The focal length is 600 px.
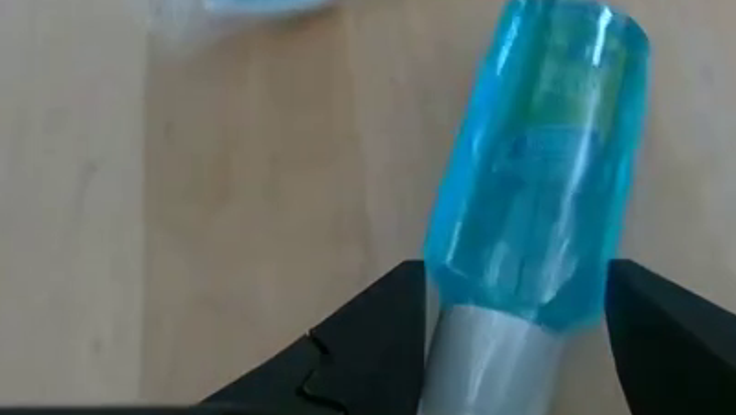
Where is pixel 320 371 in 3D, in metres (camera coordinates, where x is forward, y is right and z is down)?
(0.068, -0.005, 0.018)

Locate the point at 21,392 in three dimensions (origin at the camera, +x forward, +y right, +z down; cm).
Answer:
(12.2, -6.3, 3.4)

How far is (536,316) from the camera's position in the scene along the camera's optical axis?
103 mm

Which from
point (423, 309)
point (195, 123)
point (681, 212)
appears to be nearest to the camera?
point (423, 309)

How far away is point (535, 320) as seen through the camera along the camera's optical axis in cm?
10.3

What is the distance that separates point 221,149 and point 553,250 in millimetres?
75

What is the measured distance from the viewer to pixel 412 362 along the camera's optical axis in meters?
0.091

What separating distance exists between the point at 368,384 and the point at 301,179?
6.9 cm

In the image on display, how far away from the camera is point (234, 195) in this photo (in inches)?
5.16

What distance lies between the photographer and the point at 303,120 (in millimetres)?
135

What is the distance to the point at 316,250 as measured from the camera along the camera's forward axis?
0.124m

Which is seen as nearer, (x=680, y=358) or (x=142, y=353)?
(x=680, y=358)

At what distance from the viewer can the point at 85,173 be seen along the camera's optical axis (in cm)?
13.7

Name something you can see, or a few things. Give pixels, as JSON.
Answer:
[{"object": "small blue see-through bottle", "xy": [531, 190]}]

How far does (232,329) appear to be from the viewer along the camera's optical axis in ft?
0.396

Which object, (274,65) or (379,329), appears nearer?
(379,329)

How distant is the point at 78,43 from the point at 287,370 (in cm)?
11.6
